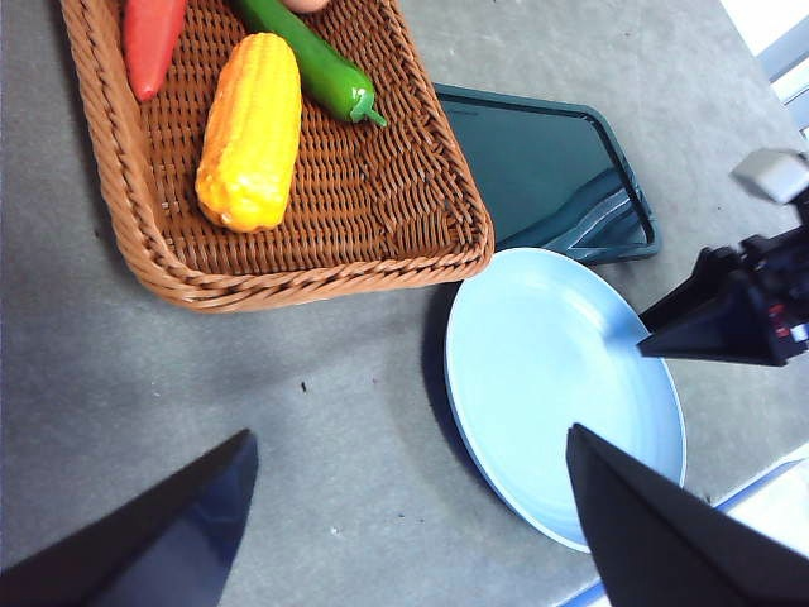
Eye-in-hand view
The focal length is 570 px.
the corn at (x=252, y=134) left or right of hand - left
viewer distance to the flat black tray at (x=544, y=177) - 492 millimetres
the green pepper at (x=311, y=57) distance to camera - 353 millimetres
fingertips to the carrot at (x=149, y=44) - 138 millimetres to the left / 92 millimetres up / 221 millimetres forward
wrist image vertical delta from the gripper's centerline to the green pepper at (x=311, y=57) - 89 millimetres up
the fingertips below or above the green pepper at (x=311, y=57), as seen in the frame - below
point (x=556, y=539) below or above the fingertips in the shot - below
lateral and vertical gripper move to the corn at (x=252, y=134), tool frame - 79 millimetres to the left / 50 millimetres up
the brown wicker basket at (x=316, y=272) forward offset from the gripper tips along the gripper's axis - 143 millimetres
